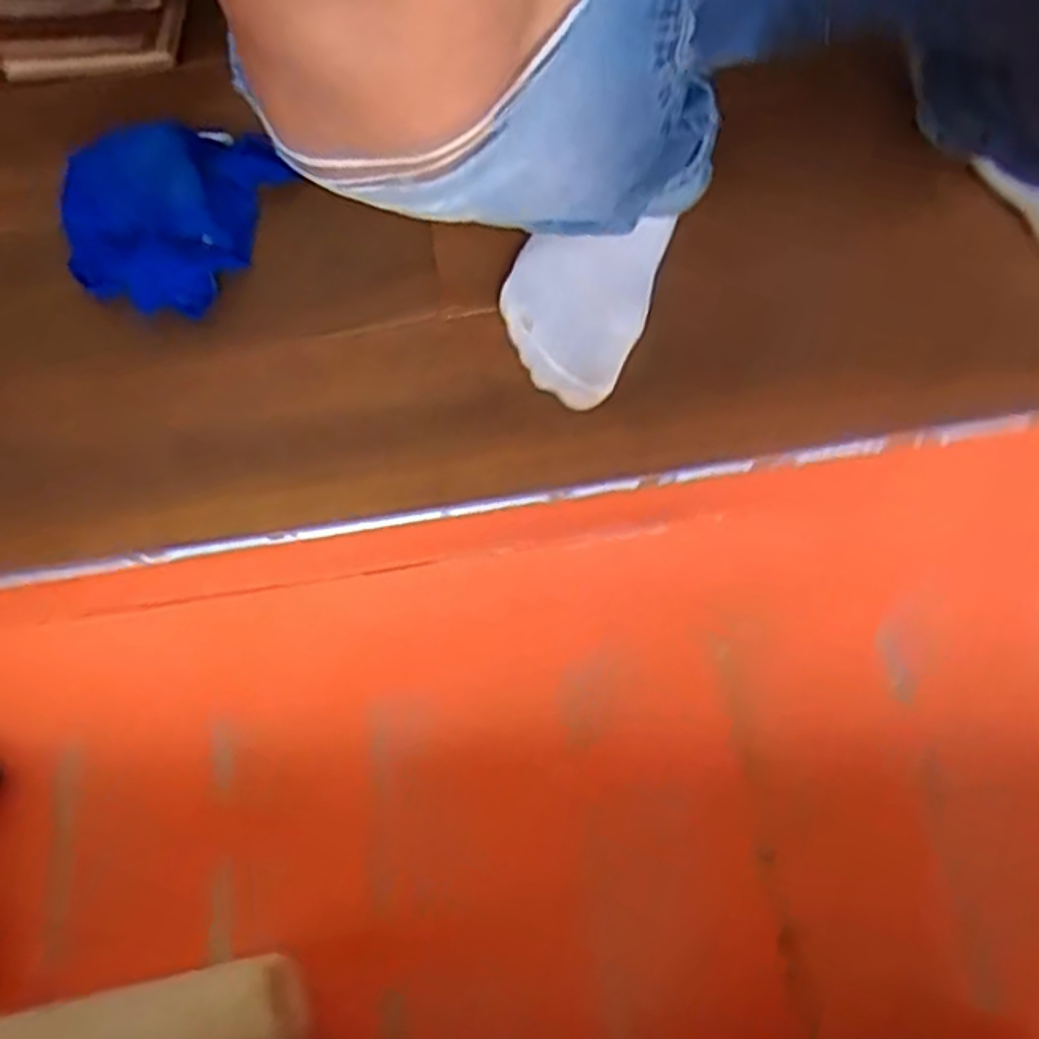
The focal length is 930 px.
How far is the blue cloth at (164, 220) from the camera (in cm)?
72.0
